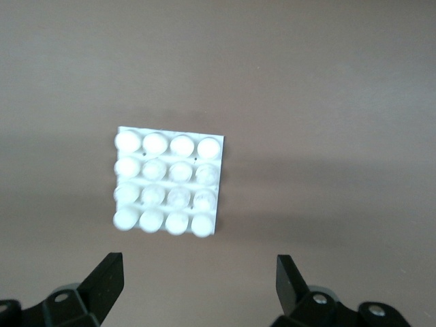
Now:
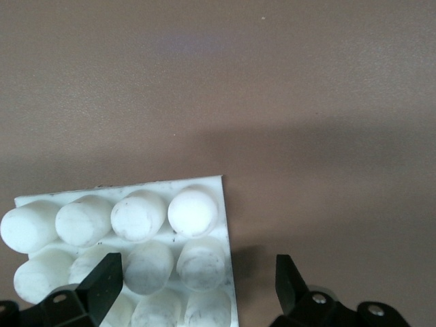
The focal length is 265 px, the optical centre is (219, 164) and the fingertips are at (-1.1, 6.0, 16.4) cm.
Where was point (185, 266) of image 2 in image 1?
[200, 172]
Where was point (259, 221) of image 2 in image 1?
[237, 161]
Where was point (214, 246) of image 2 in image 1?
[214, 166]
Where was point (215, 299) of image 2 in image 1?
[210, 192]
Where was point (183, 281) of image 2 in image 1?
[197, 179]
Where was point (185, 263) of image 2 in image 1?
[200, 171]
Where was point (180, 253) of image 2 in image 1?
[197, 168]
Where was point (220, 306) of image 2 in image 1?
[211, 195]
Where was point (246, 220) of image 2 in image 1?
[231, 160]
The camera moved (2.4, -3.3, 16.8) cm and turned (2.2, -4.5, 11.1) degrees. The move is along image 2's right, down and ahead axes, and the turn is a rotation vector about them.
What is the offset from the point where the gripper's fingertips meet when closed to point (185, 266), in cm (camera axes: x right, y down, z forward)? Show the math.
In image 1: (200, 172)
Lens distortion: small
Corrected for the turn = (200, 172) rotated by (-2.2, 4.5, -11.1) degrees = (224, 184)
Parallax in y = 184 - 266 = -82 px
Pixels from centre = 184 - 164 = 20 px
Depth = (focal length * move down - pixels from centre * move ahead) / parallax = (265 * (-3.3) - 20 * 16.8) / (-82) = (-874.5 - 336) / (-82) = -1210.5 / (-82) = 14.8 cm
Right of the camera = (x - centre x) * depth / focal length = (185 - 219) * 14.8 / 265 = -1.9 cm
Down from the camera = (y - centre y) * depth / focal length = (266 - 164) * 14.8 / 265 = 5.7 cm
From the fingertips = (right, down, depth) - fingertips = (-1.9, 5.7, 14.8) - (-1.1, 6.0, 16.4) = (-0.8, -0.3, -1.6) cm
Between the fingers? yes
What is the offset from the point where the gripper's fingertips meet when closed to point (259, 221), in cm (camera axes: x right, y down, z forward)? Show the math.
In image 1: (237, 161)
Lens distortion: small
Corrected for the turn = (237, 161) rotated by (-2.2, 4.5, -11.1) degrees = (258, 166)
Parallax in y = 166 - 221 = -55 px
Pixels from centre = 166 - 164 = 2 px
Depth = (focal length * move down - pixels from centre * move ahead) / parallax = (265 * (-3.3) - 2 * 16.8) / (-55) = (-874.5 - 33.6) / (-55) = -908.1 / (-55) = 16.5 cm
Right of the camera = (x - centre x) * depth / focal length = (259 - 219) * 16.5 / 265 = 2.5 cm
Down from the camera = (y - centre y) * depth / focal length = (221 - 164) * 16.5 / 265 = 3.5 cm
From the fingertips = (right, down, depth) - fingertips = (2.5, 3.5, 16.5) - (-1.1, 6.0, 16.4) = (3.6, -2.5, 0.1) cm
Between the fingers? no
